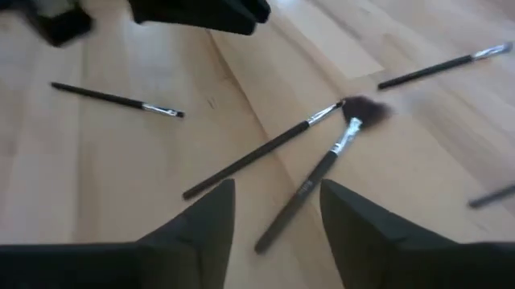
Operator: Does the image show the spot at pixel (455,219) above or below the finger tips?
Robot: below
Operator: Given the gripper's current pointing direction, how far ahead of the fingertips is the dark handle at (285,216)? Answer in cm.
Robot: ~3.8cm
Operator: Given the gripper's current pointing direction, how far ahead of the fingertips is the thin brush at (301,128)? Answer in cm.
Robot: ~9.6cm
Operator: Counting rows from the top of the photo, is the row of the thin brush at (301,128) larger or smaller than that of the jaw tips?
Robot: smaller
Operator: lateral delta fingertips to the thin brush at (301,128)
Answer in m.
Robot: right 0.024m
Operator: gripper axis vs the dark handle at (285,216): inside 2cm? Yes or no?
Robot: no
